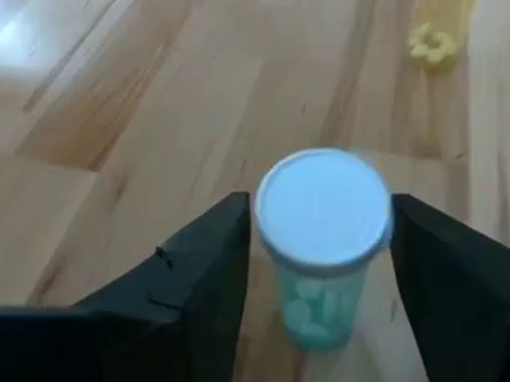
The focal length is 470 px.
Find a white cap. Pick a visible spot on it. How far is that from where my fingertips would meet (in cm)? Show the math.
Where the fingertips would meet: at (328, 217), depth ≈ 11.0 cm
White cap: at (321, 195), depth ≈ 8.4 cm
Forward = object depth - fingertip depth = 8.4 - 11.0 = -2.6 cm
Right of the fingertips ≈ -0.4 cm
Down from the fingertips ≈ -0.8 cm
Distance = sqrt(forward^2 + right^2 + down^2) = sqrt((-2.6)^2 + (-0.4)^2 + (-0.8)^2) = 2.7 cm
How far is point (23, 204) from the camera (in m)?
0.171
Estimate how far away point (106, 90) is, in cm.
20.5
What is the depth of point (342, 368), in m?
0.133
